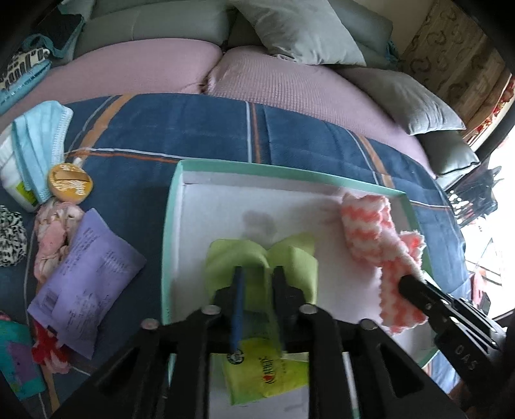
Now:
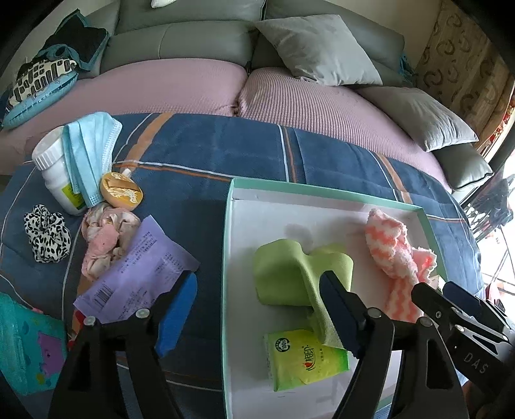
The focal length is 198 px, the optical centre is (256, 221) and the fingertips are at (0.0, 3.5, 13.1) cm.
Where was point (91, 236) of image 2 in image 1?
[41, 235]
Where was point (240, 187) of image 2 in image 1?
[191, 169]
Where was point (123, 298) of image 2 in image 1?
[68, 302]
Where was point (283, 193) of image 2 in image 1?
[241, 175]
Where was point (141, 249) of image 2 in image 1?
[81, 248]
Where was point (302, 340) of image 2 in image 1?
[258, 350]
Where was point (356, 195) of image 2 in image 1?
[330, 177]
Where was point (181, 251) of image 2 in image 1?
[125, 247]
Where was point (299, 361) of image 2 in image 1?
[256, 374]
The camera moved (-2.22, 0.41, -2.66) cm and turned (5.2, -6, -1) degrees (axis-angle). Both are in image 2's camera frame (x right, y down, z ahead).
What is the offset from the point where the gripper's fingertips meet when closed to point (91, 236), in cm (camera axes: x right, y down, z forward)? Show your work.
In image 1: (41, 235)
Lens distortion: large, but it has little effect on this depth
Without the rotation = (41, 235) rotated by (-5.2, 6, 1) degrees = (80, 248)
Disparity in y = 248 − 236 = 12 px
Pixels from centre = 248 − 221 = 27 px
Depth = (focal length × move down − pixels from centre × move ahead) ÷ disparity = (198 × 0.41 − 27 × (-2.66)) ÷ 12 = (81.18 − (-71.82)) ÷ 12 = 153 ÷ 12 = 12.8 cm
Right of the camera ≈ -14.4 cm
Down from the camera ≈ 1.3 cm
Offset = (right, down, depth) − fingertips = (-14.4, 1.3, 12.8) − (0.0, 3.5, 13.1) = (-14.4, -2.2, -0.3) cm
Between the fingers? no
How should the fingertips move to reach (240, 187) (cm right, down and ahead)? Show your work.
In image 1: (191, 169)
Lens distortion: too large to triangulate
Estimated depth ≈ 19.1 cm
Right of the camera = (x − centre x) × depth ÷ focal length = (240 − 256) × 19.1 ÷ 198 = -1.5 cm
Down from the camera = (y − centre y) × depth ÷ focal length = (187 − 221) × 19.1 ÷ 198 = -3.3 cm
Offset = (right, down, depth) − fingertips = (-1.5, -3.3, 19.1) − (0.0, 3.5, 13.1) = (-1.5, -6.8, 6.0) cm
Between the fingers? no
